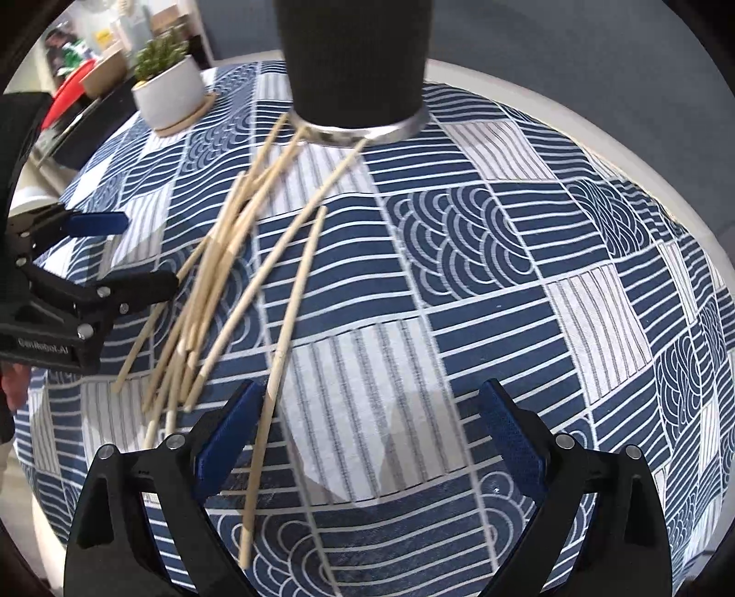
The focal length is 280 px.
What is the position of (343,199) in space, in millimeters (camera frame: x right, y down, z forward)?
(-13, -61, 153)

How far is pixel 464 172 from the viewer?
16.2 cm

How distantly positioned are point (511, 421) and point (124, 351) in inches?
7.63

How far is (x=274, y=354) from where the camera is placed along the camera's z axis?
0.395 feet

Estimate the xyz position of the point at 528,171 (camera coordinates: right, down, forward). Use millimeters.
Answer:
(118, -98, 165)

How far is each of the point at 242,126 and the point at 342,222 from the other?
148mm

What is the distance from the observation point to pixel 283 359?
0.120m

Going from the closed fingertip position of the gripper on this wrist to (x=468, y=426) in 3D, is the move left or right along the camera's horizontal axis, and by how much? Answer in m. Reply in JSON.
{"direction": "right", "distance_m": 0.042}

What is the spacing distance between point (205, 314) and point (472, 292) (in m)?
0.133

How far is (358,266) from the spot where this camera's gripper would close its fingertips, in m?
0.056

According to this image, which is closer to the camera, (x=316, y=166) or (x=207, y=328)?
(x=207, y=328)

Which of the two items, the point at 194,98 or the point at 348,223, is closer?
the point at 348,223

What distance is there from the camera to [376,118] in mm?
161

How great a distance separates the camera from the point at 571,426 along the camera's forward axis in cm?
10.3

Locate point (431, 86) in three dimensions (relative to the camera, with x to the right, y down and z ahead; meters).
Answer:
(0.063, -0.214, 0.209)

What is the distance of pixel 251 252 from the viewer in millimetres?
141

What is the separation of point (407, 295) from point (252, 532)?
0.134 meters

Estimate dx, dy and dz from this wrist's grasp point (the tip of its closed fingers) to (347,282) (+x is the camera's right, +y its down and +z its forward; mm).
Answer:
(-10, -48, 4)

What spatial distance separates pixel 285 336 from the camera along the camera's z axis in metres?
0.123

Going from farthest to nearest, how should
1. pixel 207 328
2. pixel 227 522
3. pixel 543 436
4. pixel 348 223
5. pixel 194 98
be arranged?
pixel 194 98 → pixel 348 223 → pixel 207 328 → pixel 227 522 → pixel 543 436

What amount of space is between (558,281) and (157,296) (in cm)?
22.0

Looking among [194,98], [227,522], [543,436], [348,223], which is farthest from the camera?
[194,98]

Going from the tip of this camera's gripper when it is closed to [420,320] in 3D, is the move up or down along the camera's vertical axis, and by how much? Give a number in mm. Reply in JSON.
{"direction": "up", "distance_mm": 30}

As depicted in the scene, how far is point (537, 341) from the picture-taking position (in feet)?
0.395

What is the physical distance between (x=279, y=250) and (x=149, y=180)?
0.558ft

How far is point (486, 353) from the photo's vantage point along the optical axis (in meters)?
0.119

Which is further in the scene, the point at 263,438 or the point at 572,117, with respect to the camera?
the point at 572,117
